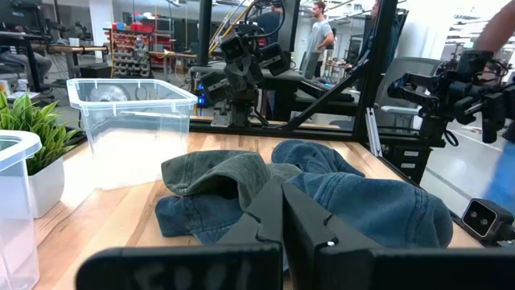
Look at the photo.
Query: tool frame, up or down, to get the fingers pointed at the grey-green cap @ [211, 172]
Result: It's down.
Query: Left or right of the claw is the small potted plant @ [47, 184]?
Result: Going by the photo, left.
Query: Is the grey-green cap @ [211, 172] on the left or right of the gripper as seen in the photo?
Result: Left.
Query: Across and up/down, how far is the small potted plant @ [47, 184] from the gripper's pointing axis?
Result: Move 11.7 inches left and 4.3 inches down.
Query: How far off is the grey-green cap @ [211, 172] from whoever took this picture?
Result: That's 12.3 inches.
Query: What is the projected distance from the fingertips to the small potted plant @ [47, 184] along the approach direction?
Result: Still 8.4 inches.
